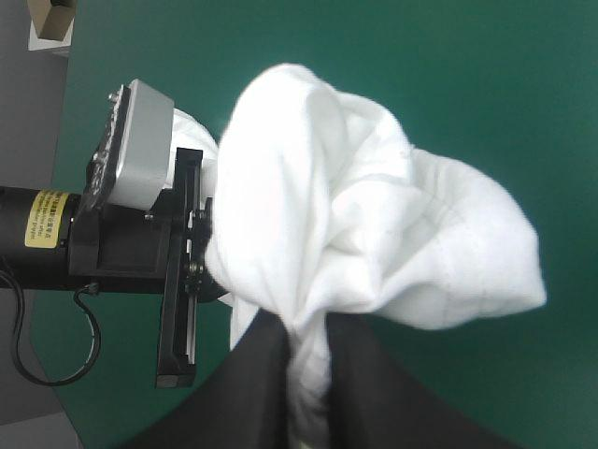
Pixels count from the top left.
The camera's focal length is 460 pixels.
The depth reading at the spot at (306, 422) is 0.088 metres.
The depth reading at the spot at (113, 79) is 0.590 metres.
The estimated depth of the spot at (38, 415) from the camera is 2.146 metres.
